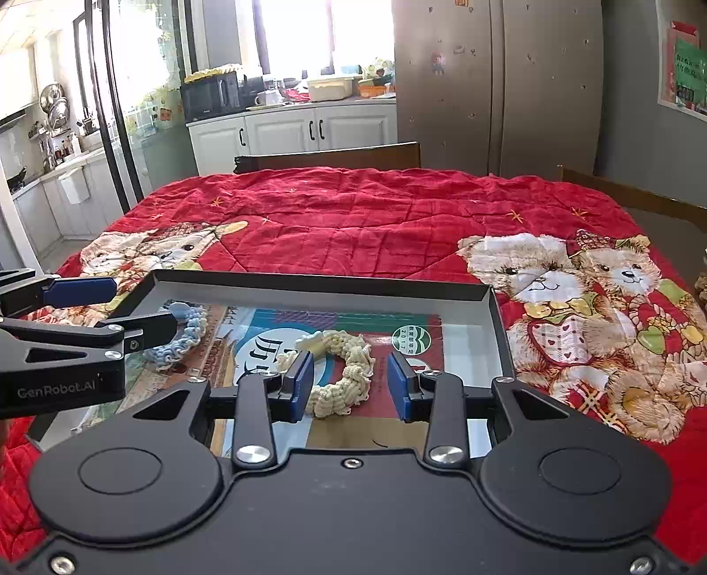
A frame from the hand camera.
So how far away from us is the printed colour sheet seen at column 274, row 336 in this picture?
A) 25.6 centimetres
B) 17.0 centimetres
A) 25.6 centimetres
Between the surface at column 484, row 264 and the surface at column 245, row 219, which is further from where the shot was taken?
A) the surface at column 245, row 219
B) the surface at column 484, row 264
A) the surface at column 245, row 219
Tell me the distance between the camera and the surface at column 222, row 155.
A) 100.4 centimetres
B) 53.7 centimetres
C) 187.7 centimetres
C) 187.7 centimetres
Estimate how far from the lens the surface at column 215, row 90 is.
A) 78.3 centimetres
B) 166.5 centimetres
B) 166.5 centimetres
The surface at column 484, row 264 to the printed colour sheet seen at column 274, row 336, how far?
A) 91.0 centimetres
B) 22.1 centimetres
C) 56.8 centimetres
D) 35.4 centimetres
B) 22.1 centimetres
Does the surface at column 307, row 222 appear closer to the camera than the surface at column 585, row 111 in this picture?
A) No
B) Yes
B) Yes
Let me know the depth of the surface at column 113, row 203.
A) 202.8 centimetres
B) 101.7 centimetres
A) 202.8 centimetres
